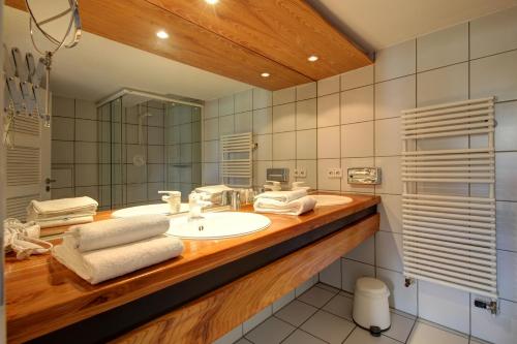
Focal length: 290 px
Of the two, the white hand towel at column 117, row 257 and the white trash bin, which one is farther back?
The white trash bin
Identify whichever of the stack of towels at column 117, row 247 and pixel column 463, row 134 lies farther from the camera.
Pixel column 463, row 134
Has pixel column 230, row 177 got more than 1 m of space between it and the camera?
Yes
